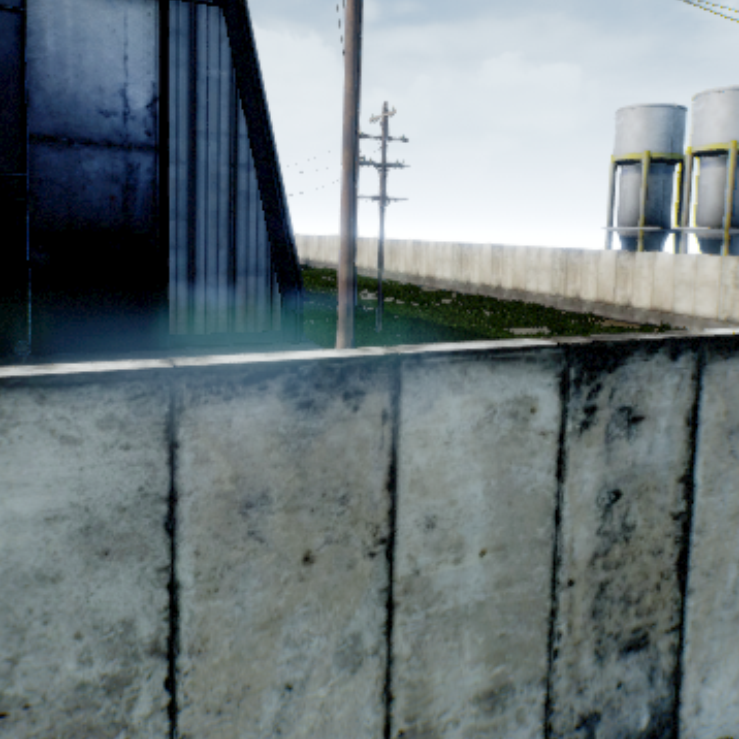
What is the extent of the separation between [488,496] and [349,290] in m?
4.57

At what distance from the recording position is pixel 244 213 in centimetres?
2062

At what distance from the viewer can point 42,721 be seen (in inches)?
129

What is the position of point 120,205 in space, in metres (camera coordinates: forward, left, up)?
(18.97, 7.39, 4.93)

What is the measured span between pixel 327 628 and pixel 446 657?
88 cm

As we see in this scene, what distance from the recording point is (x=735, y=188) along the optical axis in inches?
1401

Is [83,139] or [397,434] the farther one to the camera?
[83,139]

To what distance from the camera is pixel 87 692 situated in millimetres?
3351

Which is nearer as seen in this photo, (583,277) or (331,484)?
(331,484)

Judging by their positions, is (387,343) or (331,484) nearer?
(331,484)

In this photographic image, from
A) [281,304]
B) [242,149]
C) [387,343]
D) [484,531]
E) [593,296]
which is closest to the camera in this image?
[484,531]

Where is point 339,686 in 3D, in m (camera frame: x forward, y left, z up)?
(3.99, 0.17, -1.75)

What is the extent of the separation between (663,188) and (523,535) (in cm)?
4211

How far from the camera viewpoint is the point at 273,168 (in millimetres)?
20582

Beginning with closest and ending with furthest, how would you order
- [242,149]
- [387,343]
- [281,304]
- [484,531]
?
[484,531], [242,149], [281,304], [387,343]

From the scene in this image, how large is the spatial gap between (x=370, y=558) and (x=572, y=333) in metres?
25.8

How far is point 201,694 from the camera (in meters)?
3.62

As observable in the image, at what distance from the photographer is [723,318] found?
2986cm

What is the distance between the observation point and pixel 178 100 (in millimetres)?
19014

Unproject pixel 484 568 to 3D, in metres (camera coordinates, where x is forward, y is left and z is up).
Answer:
(4.29, -0.70, -1.19)

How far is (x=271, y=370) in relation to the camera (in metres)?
3.41

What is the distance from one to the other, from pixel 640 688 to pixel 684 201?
38.3m

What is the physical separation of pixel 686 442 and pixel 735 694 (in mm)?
2267
